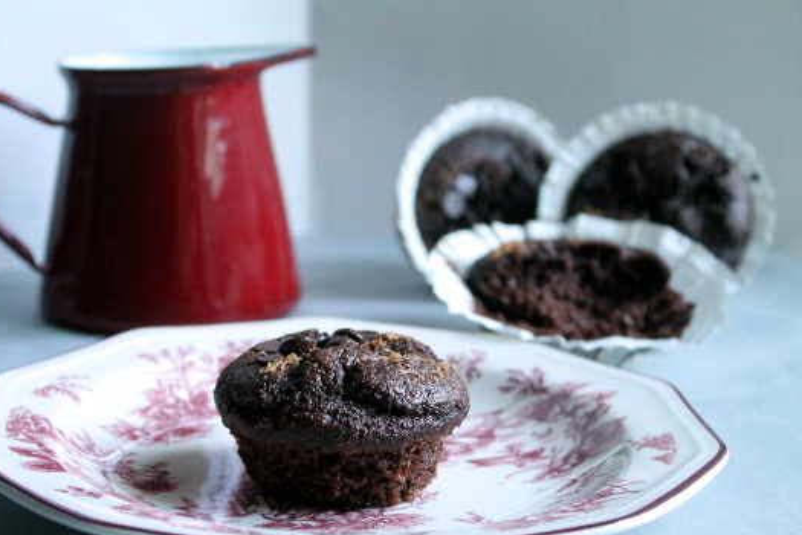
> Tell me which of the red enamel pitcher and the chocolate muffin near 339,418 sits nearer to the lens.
chocolate muffin
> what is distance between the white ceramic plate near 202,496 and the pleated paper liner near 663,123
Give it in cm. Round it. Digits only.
28
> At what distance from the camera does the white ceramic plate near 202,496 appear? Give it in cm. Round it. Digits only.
41
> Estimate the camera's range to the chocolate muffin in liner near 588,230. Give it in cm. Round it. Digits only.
57
